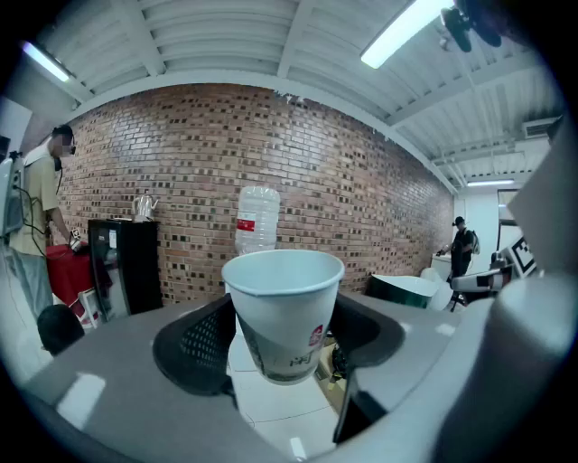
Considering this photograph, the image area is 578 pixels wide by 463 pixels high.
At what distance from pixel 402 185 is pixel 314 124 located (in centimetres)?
146.7

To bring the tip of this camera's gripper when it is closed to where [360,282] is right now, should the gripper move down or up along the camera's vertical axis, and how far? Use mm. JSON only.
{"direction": "down", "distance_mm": 556}

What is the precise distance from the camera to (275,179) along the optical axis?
1.09 metres

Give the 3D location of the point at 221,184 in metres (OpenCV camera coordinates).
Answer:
(-0.519, -0.366, 0.981)

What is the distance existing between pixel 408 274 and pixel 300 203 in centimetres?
216.8

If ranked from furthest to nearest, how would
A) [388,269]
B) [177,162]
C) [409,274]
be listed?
[409,274] → [388,269] → [177,162]

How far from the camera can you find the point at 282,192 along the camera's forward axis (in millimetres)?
1115

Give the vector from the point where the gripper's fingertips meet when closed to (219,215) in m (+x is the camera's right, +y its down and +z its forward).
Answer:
(-0.538, -0.170, 0.888)

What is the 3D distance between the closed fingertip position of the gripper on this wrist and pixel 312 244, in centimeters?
113.4

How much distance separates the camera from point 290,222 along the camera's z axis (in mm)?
1152

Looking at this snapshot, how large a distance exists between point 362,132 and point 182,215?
205.9cm

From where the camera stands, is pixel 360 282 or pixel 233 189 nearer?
pixel 233 189

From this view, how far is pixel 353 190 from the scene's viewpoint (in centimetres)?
130.4

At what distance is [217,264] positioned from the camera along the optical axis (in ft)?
3.34

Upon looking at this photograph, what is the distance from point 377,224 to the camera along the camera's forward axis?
1429mm

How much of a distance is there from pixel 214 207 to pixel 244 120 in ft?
2.64

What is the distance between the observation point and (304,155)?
1.14 metres

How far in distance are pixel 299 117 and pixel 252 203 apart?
3.549 feet

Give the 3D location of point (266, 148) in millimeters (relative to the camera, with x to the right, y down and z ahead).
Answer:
(-177, -695, 1050)

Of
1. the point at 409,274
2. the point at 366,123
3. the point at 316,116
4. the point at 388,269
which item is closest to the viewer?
the point at 316,116

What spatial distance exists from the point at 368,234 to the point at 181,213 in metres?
1.82

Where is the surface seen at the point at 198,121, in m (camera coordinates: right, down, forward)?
(-0.777, -0.947, 0.868)

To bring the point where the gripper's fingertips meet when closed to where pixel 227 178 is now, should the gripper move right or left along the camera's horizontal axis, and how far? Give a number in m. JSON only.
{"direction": "left", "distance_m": 0.487}

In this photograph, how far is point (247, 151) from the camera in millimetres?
1012

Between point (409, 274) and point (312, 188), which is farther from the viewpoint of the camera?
point (409, 274)

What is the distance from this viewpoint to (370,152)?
4.426 ft

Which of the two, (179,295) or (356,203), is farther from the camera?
(356,203)
